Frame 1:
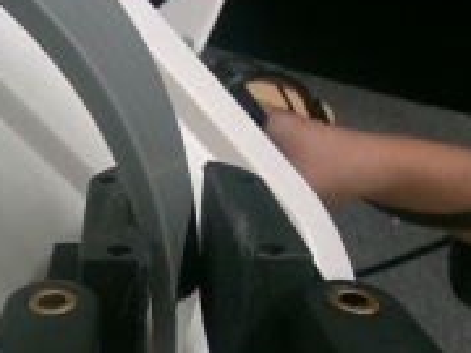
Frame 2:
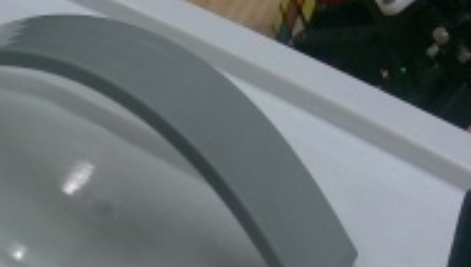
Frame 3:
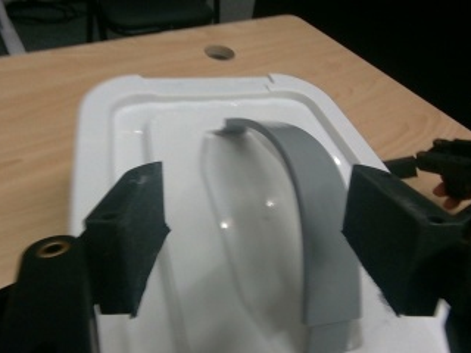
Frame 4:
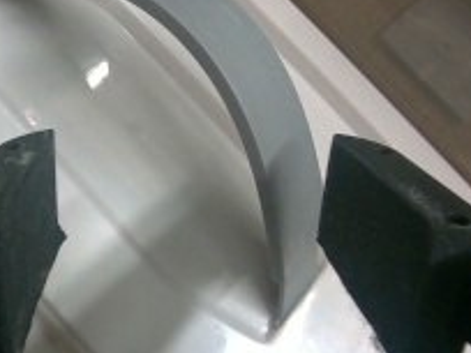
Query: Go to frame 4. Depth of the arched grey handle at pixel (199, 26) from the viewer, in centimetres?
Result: roughly 9.6 cm
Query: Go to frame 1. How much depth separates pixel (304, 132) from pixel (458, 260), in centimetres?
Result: roughly 7.6 cm
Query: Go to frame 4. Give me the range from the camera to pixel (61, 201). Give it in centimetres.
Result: roughly 12.7 cm
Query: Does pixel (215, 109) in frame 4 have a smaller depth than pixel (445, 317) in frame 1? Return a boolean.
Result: true
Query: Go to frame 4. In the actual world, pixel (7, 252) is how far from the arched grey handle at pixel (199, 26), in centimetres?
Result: roughly 5.5 cm
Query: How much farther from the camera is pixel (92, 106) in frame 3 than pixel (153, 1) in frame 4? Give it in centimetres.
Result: 8.4 cm
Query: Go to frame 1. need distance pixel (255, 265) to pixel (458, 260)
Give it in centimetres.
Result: roughly 40.4 cm
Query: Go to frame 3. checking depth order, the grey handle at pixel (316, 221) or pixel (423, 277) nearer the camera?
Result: pixel (423, 277)
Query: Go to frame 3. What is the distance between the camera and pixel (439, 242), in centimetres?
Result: roughly 6.9 cm
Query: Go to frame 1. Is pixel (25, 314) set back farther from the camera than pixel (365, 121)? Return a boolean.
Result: false
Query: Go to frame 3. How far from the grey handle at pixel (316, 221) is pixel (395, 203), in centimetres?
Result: roughly 4.1 cm
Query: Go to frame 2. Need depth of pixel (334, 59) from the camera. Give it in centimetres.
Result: roughly 33.0 cm
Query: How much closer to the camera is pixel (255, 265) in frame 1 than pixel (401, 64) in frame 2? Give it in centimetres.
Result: 21.6 cm
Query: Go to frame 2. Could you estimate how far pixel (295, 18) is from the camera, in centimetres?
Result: roughly 38.9 cm
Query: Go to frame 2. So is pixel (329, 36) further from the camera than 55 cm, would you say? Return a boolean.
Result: false
